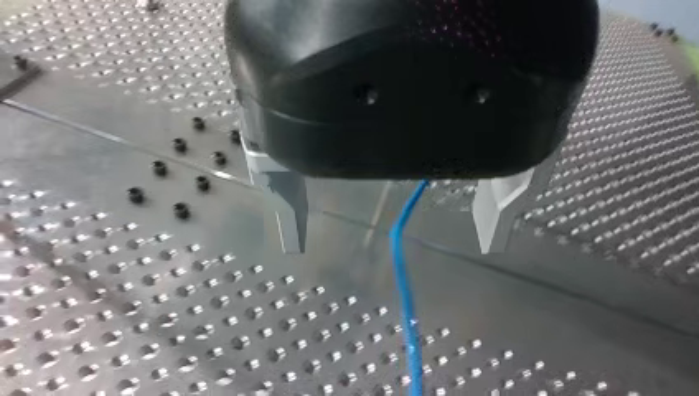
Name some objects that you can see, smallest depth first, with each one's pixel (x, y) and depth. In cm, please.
1. blue cable: [411, 327], 30.7 cm
2. small black screw: [182, 212], 32.0 cm
3. small black screw: [136, 195], 32.1 cm
4. small black screw: [159, 167], 34.4 cm
5. small black screw: [201, 182], 34.4 cm
6. small black screw: [220, 159], 36.8 cm
7. small black screw: [180, 144], 36.8 cm
8. small black screw: [22, 63], 38.2 cm

